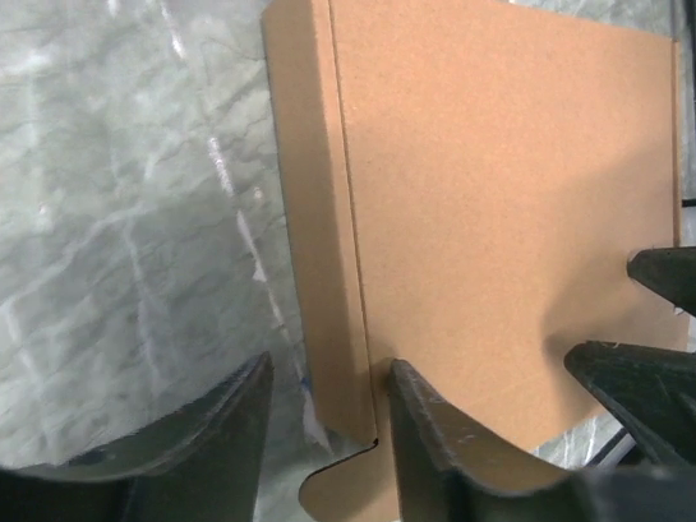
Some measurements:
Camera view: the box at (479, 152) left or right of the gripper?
right
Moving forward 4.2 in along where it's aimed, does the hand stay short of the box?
nope
